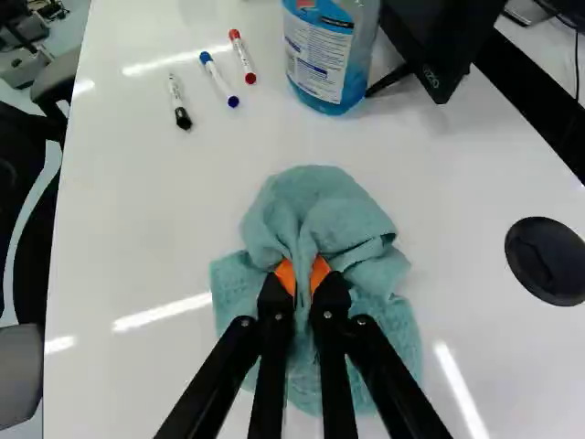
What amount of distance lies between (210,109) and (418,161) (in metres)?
0.283

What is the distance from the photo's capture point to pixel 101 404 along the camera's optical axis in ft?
0.602

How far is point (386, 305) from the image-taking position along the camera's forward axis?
0.172 meters

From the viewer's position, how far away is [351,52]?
21.5 cm

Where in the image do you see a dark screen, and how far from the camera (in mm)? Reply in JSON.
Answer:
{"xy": [438, 46], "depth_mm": 212}

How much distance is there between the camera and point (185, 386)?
7.35 inches

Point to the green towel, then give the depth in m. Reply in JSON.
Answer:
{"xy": [314, 214], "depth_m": 0.174}

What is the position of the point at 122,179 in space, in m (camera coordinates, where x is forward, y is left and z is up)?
(0.270, 0.222, 0.061)

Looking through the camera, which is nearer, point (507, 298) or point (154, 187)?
point (507, 298)

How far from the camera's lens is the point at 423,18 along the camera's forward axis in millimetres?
219

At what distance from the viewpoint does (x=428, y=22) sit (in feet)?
0.704

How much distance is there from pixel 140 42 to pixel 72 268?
0.401 metres

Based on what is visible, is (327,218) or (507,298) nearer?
(327,218)

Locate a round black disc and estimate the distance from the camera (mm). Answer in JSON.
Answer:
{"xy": [546, 260], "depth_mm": 207}

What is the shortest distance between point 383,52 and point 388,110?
0.400ft

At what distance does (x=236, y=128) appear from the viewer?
0.290 metres

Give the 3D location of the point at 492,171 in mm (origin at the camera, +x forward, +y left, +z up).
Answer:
(247, -220, 66)

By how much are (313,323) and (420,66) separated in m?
0.292

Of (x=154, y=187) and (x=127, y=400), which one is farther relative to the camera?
(x=154, y=187)

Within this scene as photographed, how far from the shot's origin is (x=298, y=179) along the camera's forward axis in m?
0.185
